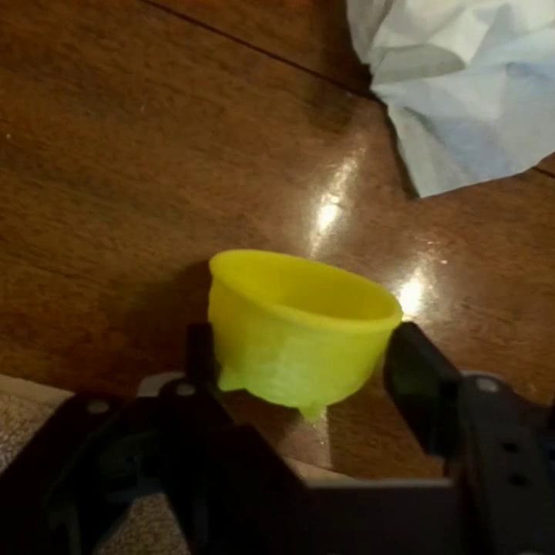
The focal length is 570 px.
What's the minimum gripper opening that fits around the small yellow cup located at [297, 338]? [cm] 4.9cm
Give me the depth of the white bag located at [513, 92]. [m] 0.210m
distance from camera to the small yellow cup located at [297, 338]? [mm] 141mm
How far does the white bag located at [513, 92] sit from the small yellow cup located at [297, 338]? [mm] 143mm
